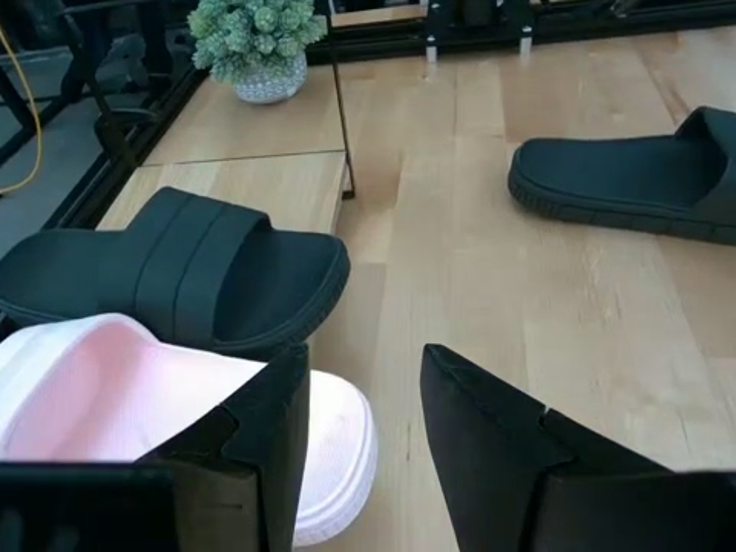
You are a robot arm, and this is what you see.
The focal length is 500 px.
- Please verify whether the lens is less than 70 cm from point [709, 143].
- Yes.
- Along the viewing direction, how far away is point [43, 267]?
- 31.5 cm.
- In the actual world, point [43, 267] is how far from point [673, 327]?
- 40.6 cm.
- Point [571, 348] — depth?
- 31.5 cm.
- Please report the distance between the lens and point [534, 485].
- 6.2 cm.
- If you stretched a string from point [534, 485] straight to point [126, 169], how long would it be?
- 55.1 cm.
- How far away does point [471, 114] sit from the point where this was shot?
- 52.1 cm.
